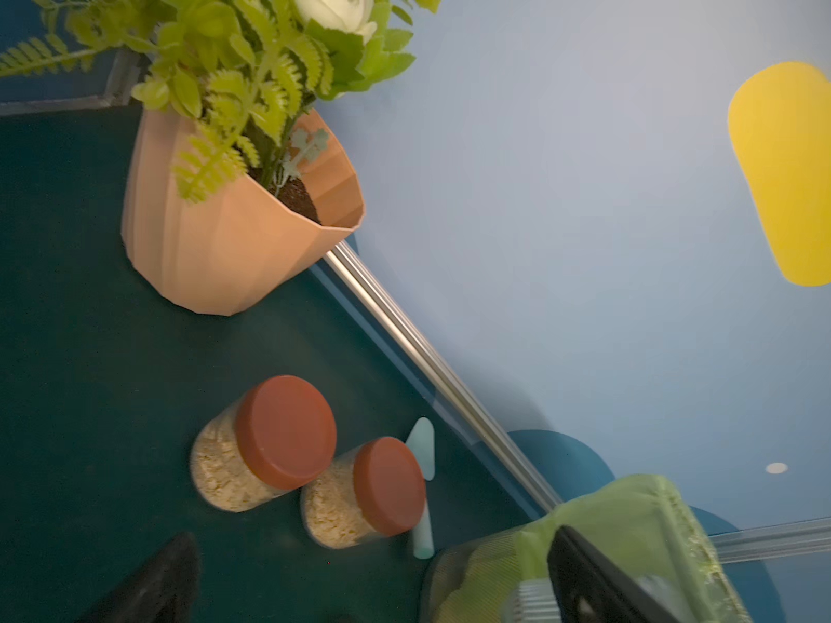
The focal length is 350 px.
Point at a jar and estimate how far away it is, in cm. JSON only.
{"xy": [264, 448], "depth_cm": 23.8}
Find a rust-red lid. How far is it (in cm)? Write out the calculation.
Pixel: (284, 422)
Edge pixels: (255, 386), (316, 477)
Apparent span = sqrt((316 - 255)**2 + (477 - 386)**2) = 110 px
Real span ~ 7.7 cm
Depth = focal length * real span / apparent span = 350 * 7.7 / 110 = 24.5 cm
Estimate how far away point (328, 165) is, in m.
0.366
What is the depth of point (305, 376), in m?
0.444
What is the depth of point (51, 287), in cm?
28.4
